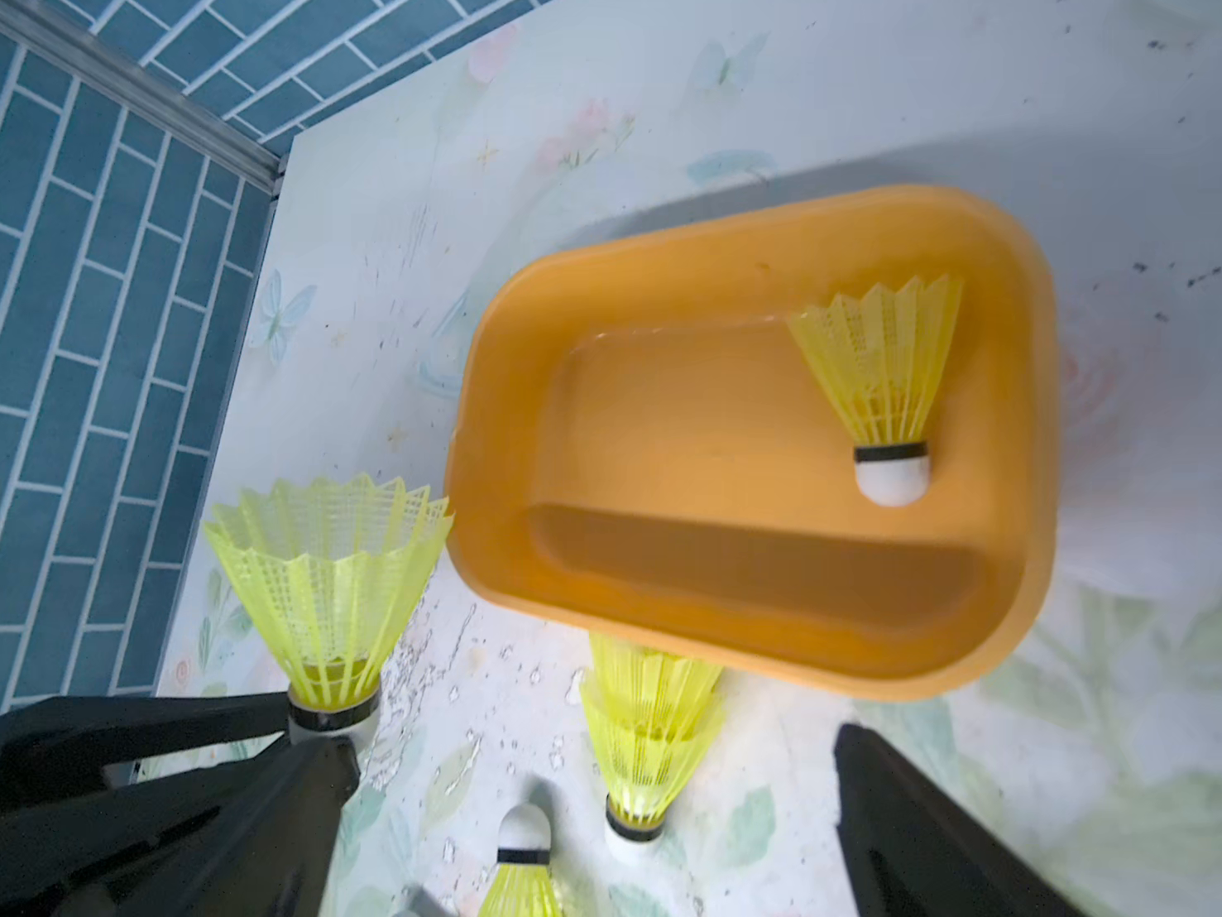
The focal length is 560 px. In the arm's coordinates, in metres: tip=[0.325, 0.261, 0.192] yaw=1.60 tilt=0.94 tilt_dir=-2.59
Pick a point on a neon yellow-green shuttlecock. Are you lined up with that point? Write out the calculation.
Neon yellow-green shuttlecock: pixel (654, 684)
Going straight down, the gripper lands at: (810, 683)
Gap right in the picture ≈ -0.047 m
Gap up in the picture ≈ 0.000 m
Picture right, in the arm's axes = (cos(yaw), sin(yaw)) = (cos(1.60), sin(1.60)) = (-0.029, 1.000)
Picture up, in the arm's axes = (-sin(yaw), cos(yaw)) = (-1.000, -0.029)
Move = gap right × picture right + gap up × picture up = -0.047 × (-0.029, 1.000) + 0.000 × (-1.000, -0.029) = (0.001, -0.047) m
New position = tip + move = (0.325, 0.261) + (0.001, -0.047) = (0.326, 0.214) m
Distance to move = √(0.001² + (-0.047)²) = 0.047 m
Lined up (within 0.02 m)? 0.047 ≥ 0.02, so no
